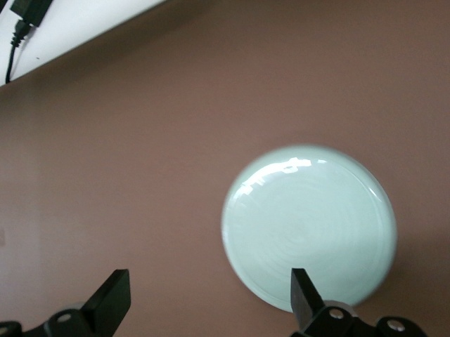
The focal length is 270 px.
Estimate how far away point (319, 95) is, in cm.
30.4
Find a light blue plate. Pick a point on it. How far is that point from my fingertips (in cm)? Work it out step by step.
Where the fingertips would meet: at (210, 274), depth ≈ 16.4 cm
Light blue plate: at (305, 207), depth ≈ 28.5 cm
Ahead = object depth - fingertip depth = 28.5 - 16.4 = 12.1 cm
Right of the fingertips ≈ 9.2 cm
Down from the fingertips ≈ -2.5 cm
Distance = sqrt(ahead^2 + right^2 + down^2) = sqrt(12.1^2 + 9.2^2 + (-2.5)^2) = 15.4 cm
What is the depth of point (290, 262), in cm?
28.0
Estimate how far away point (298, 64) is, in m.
0.317
